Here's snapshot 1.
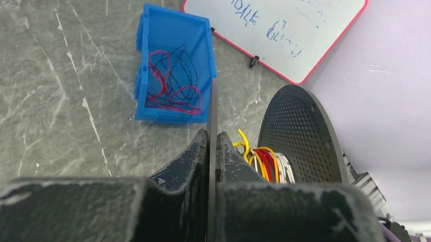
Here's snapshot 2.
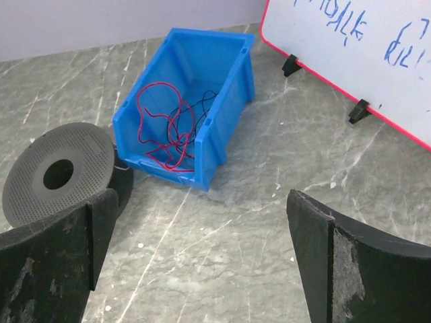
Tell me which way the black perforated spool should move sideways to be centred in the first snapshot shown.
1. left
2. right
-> 1
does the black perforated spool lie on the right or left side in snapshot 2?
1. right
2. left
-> 2
